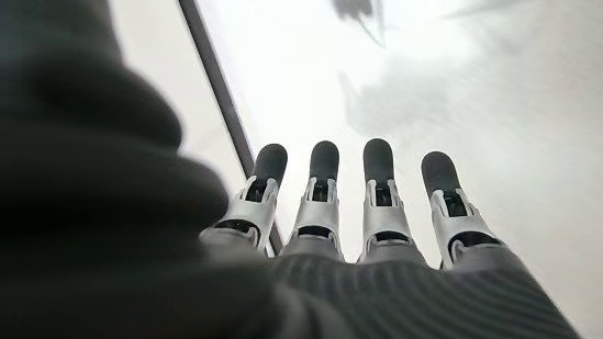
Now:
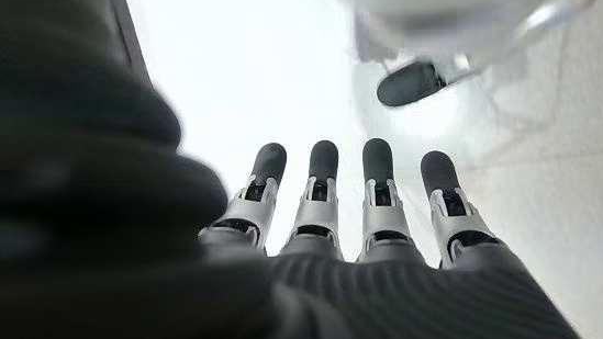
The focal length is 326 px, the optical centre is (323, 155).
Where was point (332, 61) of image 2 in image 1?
out of view
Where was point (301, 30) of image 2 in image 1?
out of view
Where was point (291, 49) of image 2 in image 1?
out of view
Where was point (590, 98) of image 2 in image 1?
out of view
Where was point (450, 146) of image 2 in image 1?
out of view
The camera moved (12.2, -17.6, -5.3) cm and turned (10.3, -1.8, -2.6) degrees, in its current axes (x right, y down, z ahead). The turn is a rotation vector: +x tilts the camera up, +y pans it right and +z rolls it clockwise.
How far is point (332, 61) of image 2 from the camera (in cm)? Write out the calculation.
In image 1: out of view, so can't triangulate
Depth by eye ≈ 63.0 cm
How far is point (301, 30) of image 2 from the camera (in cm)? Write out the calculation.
In image 1: out of view, so can't triangulate
Depth by eye ≈ 63.4 cm
